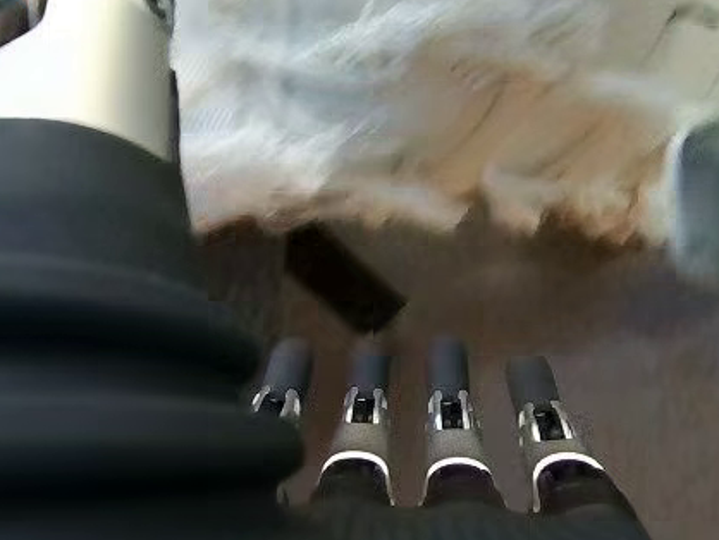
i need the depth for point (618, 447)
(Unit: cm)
35.2
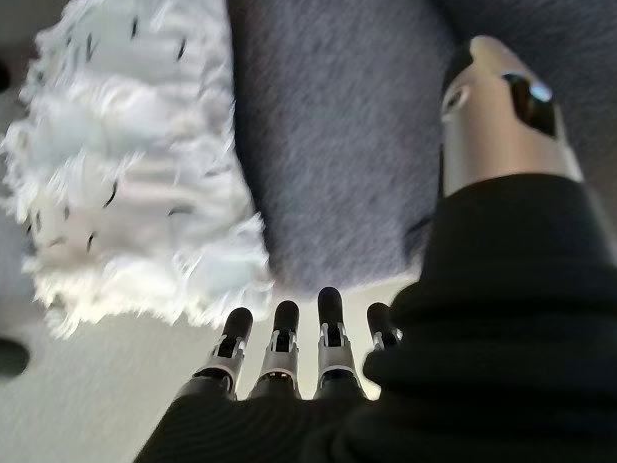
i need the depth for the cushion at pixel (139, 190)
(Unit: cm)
24.1
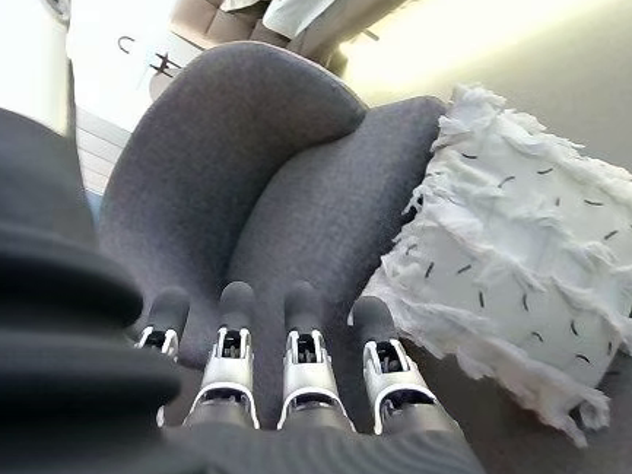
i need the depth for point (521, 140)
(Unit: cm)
57.6
